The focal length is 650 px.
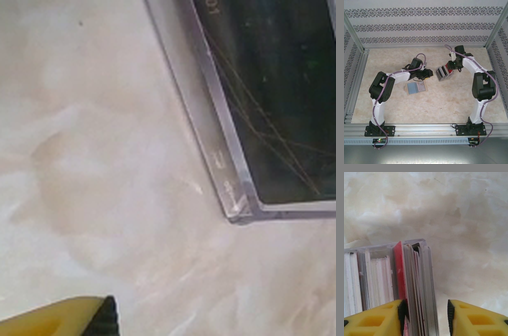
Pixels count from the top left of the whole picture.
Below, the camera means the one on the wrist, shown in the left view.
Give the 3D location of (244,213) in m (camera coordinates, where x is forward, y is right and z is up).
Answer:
(0.186, 0.022, -0.013)

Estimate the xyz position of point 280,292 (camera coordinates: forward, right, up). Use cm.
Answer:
(20.7, 3.6, -3.9)

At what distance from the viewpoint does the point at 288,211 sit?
17.0 cm

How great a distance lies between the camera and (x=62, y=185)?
14.3 cm

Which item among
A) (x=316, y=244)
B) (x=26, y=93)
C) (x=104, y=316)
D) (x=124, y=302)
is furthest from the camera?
(x=316, y=244)

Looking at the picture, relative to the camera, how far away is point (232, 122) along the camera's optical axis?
0.16 meters

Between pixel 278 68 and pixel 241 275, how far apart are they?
72 mm

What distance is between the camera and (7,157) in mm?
133

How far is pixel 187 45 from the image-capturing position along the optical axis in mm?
160

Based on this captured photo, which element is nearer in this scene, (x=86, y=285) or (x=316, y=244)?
(x=86, y=285)

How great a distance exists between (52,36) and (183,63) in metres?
0.04

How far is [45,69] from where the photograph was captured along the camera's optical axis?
5.31 inches

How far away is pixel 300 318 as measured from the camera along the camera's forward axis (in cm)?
21.7

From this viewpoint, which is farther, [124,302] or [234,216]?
[234,216]

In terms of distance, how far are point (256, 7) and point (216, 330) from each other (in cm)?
9.5

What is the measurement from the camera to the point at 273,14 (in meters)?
0.14

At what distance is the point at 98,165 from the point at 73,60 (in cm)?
2.5
